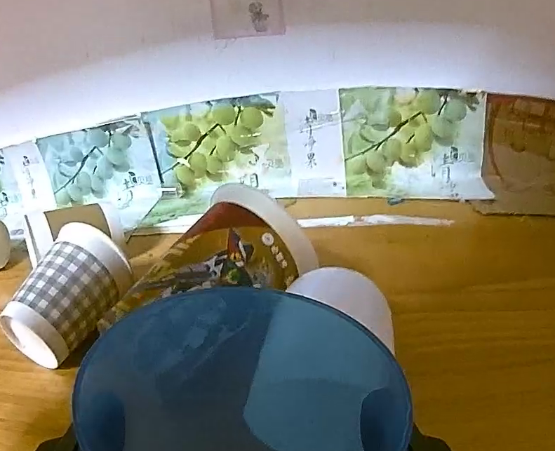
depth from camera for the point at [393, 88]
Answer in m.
0.415 metres
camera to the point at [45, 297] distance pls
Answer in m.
0.241 metres
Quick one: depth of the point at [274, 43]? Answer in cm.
41.2 centimetres
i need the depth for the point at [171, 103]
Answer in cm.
44.9 centimetres
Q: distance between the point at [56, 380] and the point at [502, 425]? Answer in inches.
10.6 inches
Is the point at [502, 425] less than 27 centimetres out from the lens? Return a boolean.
true
